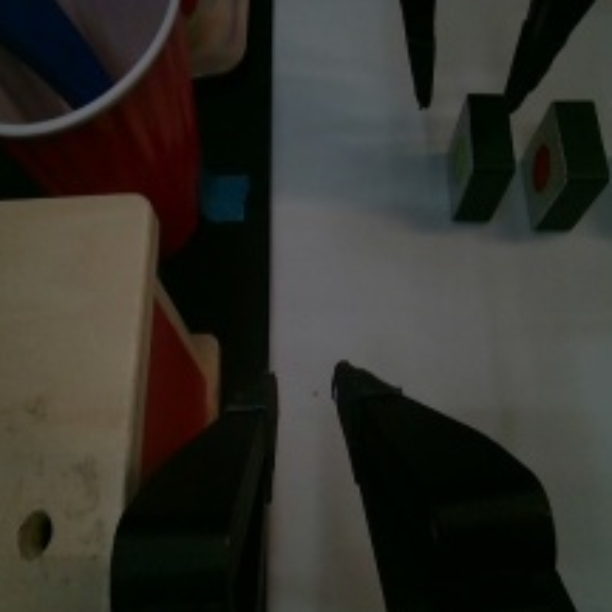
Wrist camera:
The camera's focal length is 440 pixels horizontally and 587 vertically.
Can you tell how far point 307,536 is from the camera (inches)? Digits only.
7.1
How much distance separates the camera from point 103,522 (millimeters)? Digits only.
97
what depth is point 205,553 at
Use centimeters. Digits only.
6.9
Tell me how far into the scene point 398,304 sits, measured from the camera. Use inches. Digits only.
8.4
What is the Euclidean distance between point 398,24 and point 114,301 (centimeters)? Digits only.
23.0
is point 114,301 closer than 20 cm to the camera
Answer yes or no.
yes
